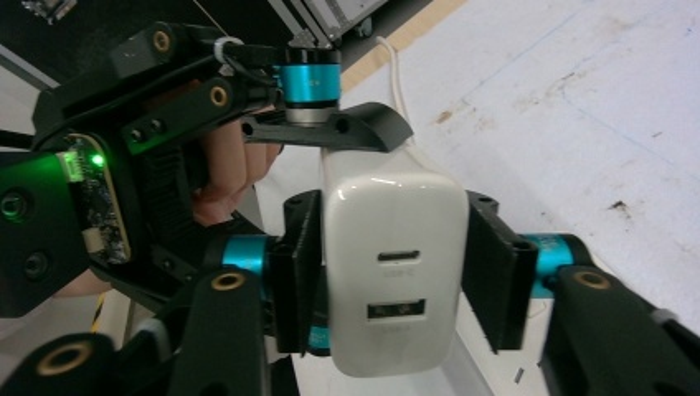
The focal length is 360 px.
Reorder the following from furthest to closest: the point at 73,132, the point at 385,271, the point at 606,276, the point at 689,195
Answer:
the point at 689,195, the point at 73,132, the point at 385,271, the point at 606,276

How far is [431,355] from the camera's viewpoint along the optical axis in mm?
111

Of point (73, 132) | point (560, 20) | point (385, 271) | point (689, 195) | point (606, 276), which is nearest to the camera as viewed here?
point (606, 276)

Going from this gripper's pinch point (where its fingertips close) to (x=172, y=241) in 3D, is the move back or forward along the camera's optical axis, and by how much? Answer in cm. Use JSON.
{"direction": "forward", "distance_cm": 1.9}

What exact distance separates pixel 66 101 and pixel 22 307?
0.067 meters

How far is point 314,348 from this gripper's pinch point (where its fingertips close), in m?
0.049

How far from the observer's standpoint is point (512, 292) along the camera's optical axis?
0.075 meters

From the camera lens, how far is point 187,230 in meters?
0.137

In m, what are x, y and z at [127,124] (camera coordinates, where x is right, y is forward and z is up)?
(-0.072, 0.117, 0.024)

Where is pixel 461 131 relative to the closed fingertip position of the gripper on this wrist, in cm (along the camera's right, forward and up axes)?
(9.1, 20.9, 6.6)

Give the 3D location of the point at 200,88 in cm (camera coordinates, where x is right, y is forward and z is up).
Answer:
(-4.2, 10.0, 3.1)

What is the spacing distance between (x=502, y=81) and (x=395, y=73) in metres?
0.130

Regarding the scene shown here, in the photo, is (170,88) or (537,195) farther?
(537,195)

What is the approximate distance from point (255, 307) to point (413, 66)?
398 millimetres

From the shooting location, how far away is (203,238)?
0.443ft

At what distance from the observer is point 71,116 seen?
0.407 feet

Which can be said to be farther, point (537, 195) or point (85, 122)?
point (537, 195)

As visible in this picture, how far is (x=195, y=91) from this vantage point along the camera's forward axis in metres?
0.102

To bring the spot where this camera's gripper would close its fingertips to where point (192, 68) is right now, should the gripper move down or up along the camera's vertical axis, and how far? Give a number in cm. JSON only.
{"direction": "up", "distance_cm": 4.5}

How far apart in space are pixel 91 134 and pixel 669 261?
0.908ft

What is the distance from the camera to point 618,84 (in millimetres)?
267

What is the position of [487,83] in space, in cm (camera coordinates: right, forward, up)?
(13.0, 33.7, 10.8)

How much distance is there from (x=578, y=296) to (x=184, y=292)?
0.073 meters

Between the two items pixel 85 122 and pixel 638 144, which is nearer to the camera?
pixel 85 122

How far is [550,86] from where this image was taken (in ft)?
0.976

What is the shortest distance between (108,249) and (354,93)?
0.361 metres

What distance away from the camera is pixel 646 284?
0.194 meters
